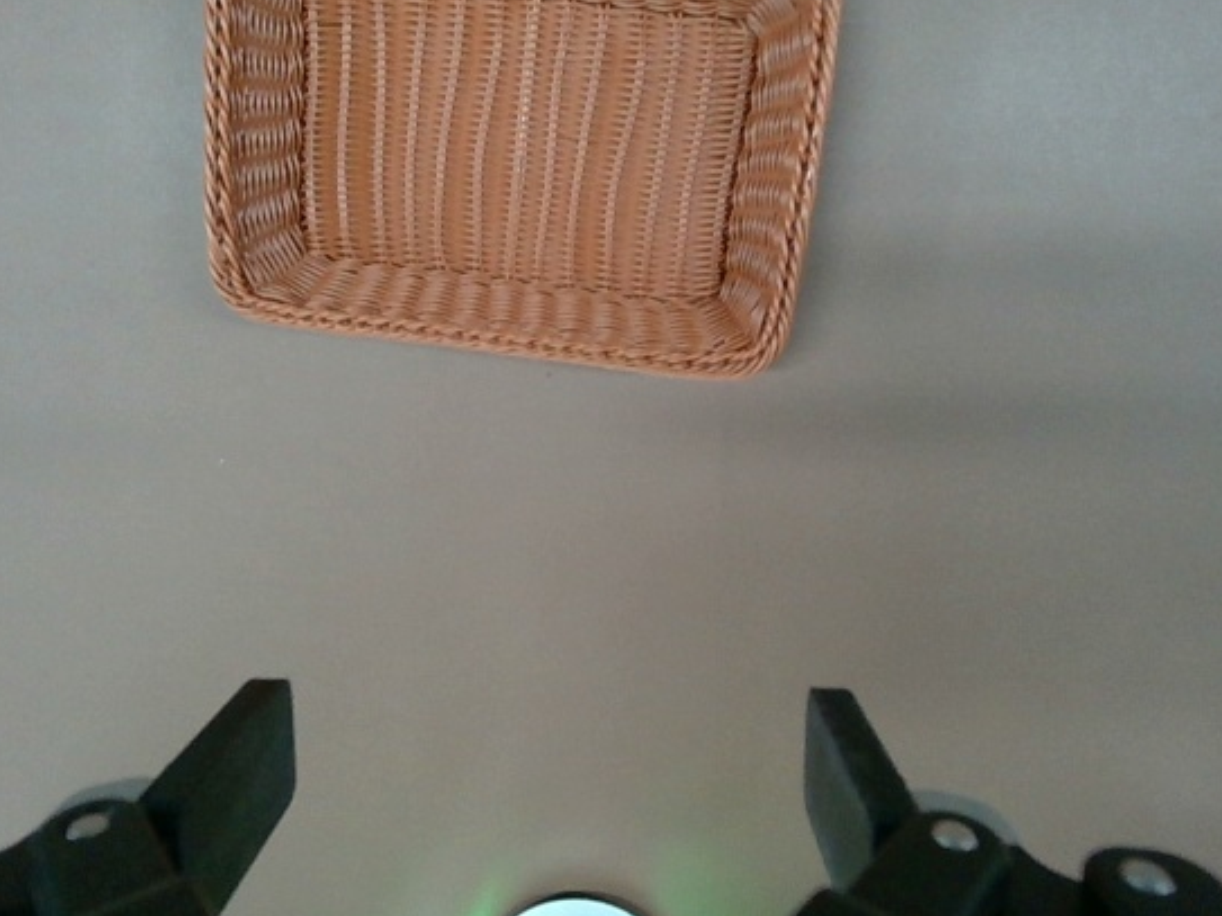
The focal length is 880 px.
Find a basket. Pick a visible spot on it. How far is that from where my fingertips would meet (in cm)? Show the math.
Where the fingertips would meet: at (550, 735), depth ≈ 16.4 cm
Basket: at (516, 124), depth ≈ 54.4 cm
Forward = object depth − fingertip depth = 54.4 − 16.4 = 38.0 cm
Right of the fingertips ≈ -4.5 cm
Down from the fingertips ≈ -23.8 cm
Straight-line distance = √(forward² + right² + down²) = √(38.0² + (-4.5)² + (-23.8)²) = 45.1 cm
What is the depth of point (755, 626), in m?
0.632
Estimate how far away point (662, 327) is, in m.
0.550
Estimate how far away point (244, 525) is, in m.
0.616
